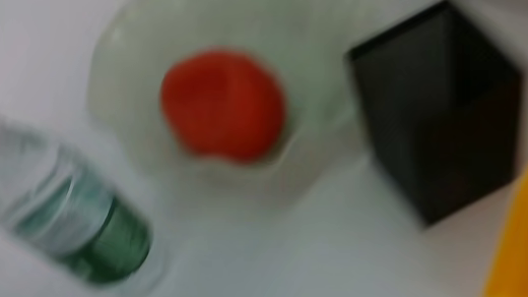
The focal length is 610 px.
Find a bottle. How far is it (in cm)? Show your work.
Position in the image: (44, 193)
Endpoints: (34, 247), (89, 167)
Apparent span = √((89 − 34)² + (247 − 167)²) = 97 px
Real span ≈ 5.3 cm
Depth = focal length × real span / apparent span = 610 × 5.3 / 97 = 33.3 cm
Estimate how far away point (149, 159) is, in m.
0.422
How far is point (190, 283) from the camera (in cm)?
41.0
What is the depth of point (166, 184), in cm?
45.4
